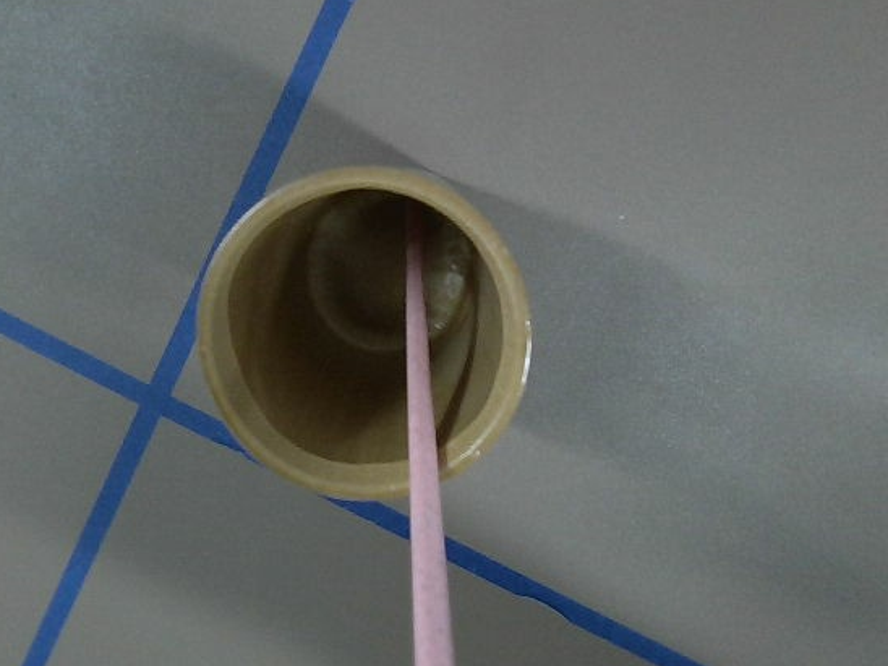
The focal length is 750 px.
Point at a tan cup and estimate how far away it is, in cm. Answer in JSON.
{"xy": [316, 284], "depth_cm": 28.1}
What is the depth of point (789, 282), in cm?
29.4
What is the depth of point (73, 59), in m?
0.293
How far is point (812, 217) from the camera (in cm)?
28.8
